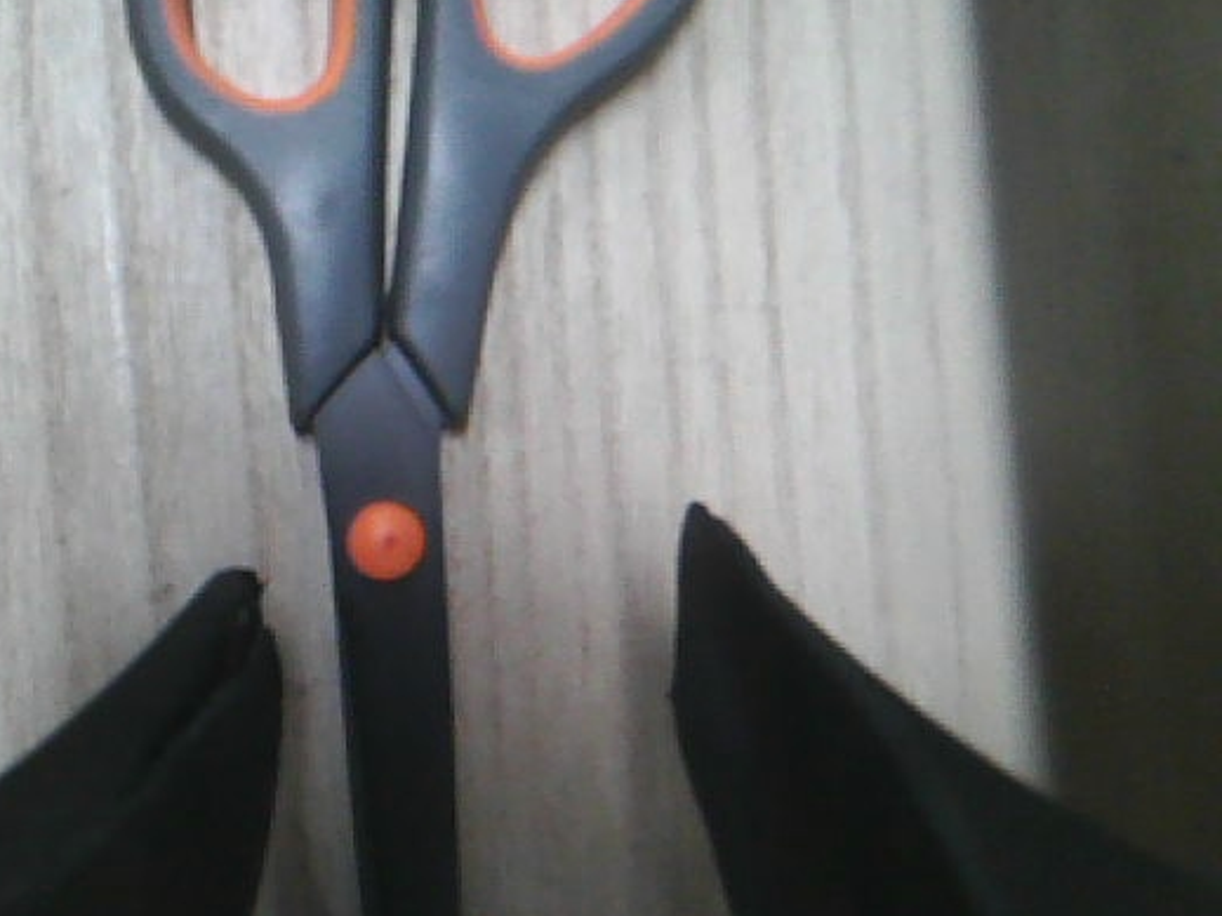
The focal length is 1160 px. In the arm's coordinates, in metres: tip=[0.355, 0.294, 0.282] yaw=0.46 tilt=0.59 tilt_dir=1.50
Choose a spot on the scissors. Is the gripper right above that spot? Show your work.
Scissors: at (382, 359)
Where the gripper would land: (401, 615)
Gap right in the image ≈ -0.003 m
Gap up in the image ≈ 0.033 m
Image right, in the arm's axes = (cos(yaw), sin(yaw)) = (cos(0.46), sin(0.46)) = (0.896, 0.444)
Image up, in the arm's axes = (-sin(yaw), cos(yaw)) = (-0.444, 0.896)
Move = gap right × image right + gap up × image up = -0.003 × (0.896, 0.444) + 0.033 × (-0.444, 0.896) = (-0.017, 0.028) m
Goal = tip + move = (0.355, 0.294) + (-0.017, 0.028) = (0.338, 0.322) m
Distance to move = √((-0.017)² + 0.028²) = 0.033 m
Lined up (within 0.02 m)? 0.033 ≥ 0.02, so no
